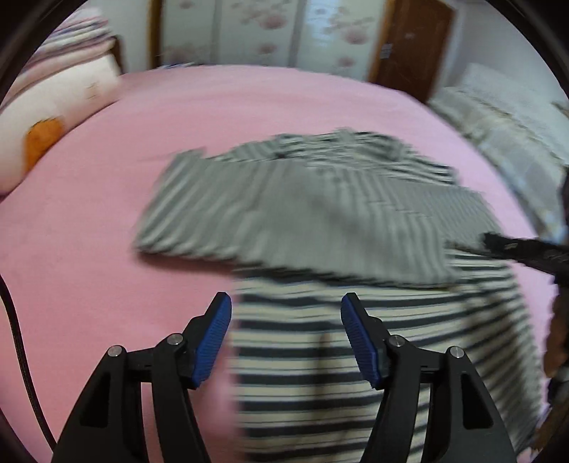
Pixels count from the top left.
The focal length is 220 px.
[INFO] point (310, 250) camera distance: 178 mm
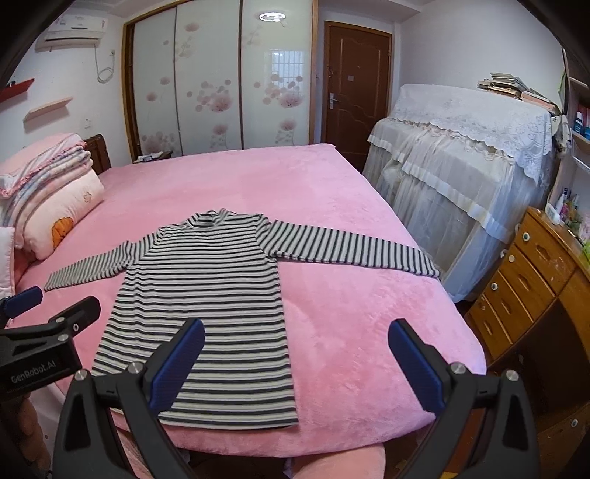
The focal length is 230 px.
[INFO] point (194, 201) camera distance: 838 mm
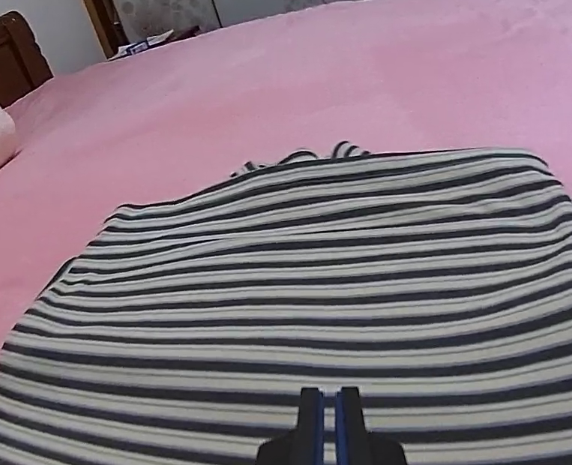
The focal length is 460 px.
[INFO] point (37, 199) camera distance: 668 mm
